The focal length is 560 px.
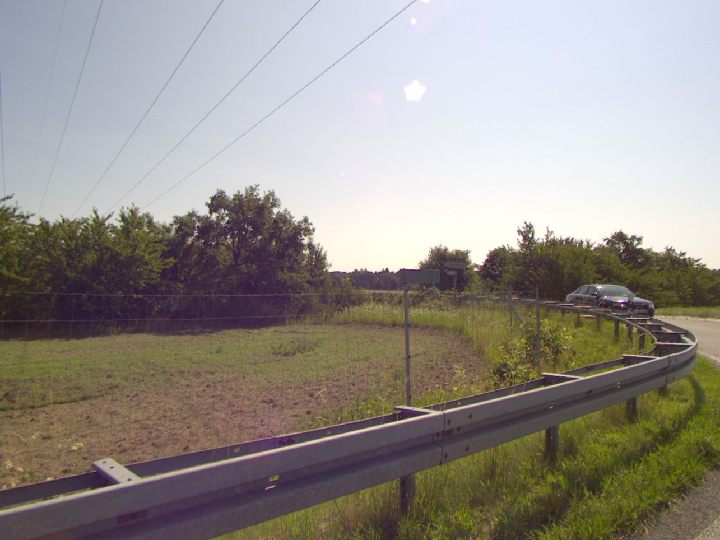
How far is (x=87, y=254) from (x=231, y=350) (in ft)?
35.0

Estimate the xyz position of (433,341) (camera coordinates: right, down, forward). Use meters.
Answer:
(2.66, 2.55, 21.15)

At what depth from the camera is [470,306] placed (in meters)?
31.6

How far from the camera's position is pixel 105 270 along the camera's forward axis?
25.7 m

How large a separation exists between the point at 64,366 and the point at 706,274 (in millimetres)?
75661

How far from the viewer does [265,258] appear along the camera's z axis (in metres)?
29.8

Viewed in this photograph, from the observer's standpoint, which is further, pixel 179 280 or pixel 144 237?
pixel 179 280

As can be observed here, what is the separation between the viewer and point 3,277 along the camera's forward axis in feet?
71.2

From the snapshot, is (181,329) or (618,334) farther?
(181,329)

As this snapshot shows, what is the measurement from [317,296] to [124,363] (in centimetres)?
1784

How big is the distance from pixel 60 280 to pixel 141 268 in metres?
3.94

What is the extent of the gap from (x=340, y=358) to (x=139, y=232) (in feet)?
45.2

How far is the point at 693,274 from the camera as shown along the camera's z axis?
71.2 meters

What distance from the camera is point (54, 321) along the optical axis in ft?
80.1

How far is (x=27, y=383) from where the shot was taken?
1162cm

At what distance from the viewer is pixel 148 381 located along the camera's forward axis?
478 inches

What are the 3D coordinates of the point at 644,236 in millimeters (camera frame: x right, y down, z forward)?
(29792, -3379, 63744)

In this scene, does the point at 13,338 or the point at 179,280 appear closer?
the point at 13,338

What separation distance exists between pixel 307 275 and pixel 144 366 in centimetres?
1949

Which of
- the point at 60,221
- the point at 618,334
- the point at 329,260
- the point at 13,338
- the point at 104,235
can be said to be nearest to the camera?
the point at 618,334

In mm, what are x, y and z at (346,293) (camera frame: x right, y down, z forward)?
(-883, 1411, 34582)

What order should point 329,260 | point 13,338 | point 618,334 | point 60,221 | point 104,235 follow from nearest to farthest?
point 618,334, point 13,338, point 60,221, point 104,235, point 329,260

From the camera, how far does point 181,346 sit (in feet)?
62.9
